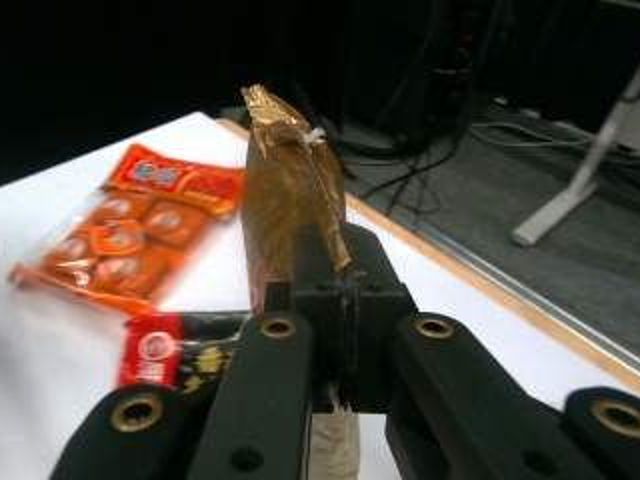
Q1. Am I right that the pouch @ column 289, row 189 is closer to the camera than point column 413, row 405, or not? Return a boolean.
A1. false

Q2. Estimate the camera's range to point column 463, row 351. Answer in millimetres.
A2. 67 millimetres

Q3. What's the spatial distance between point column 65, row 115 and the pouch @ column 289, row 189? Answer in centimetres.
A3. 122.5 centimetres

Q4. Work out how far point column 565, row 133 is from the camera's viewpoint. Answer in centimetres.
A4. 198.0 centimetres

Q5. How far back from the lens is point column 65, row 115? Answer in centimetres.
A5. 109.4 centimetres

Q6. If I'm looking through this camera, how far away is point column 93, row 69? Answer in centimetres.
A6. 111.0 centimetres

